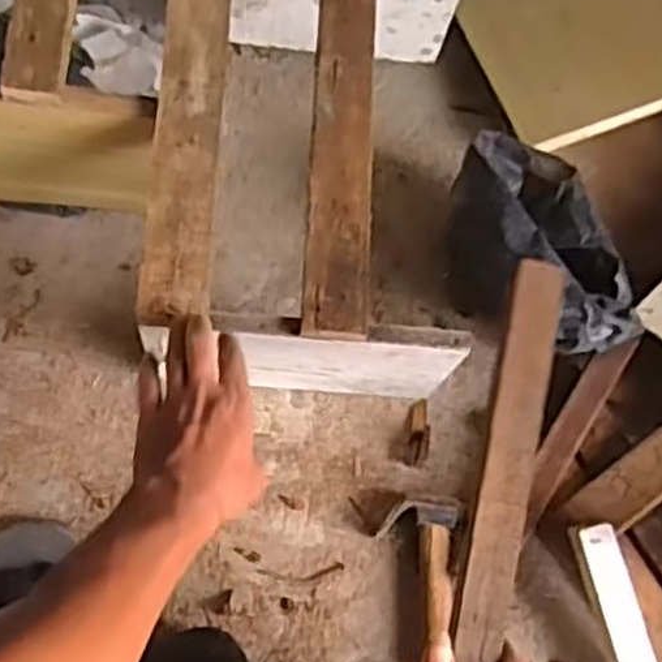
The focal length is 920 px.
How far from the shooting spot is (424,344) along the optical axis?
701mm

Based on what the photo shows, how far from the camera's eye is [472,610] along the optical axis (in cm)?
55.0

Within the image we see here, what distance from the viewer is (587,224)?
83.8 centimetres

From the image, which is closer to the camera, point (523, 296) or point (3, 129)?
point (523, 296)

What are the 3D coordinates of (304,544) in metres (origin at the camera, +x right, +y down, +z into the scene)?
(-0.024, 0.182, 0.766)

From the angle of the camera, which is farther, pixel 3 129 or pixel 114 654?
pixel 3 129

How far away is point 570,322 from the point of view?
2.426 feet

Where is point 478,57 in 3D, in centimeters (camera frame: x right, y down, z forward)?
(14.2, -26.7, 95.6)

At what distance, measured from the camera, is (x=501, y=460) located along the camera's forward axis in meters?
0.58

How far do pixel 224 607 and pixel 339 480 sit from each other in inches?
5.87

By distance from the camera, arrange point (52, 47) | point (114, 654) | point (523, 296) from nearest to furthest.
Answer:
point (114, 654), point (523, 296), point (52, 47)

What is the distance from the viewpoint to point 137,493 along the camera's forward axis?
52.2cm

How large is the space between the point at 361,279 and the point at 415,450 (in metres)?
0.19

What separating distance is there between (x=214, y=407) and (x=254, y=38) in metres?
0.46

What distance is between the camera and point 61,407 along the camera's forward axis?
787 millimetres

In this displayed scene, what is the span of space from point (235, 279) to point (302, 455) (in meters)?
0.18

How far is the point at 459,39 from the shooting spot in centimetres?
96.7

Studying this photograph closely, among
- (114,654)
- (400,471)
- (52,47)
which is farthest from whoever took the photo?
(400,471)

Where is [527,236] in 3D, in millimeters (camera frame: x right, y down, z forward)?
(154, -73, 763)

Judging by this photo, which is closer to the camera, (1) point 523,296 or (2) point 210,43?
(1) point 523,296

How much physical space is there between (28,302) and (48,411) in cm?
11.0

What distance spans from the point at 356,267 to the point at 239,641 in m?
0.32

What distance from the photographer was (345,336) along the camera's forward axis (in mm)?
677
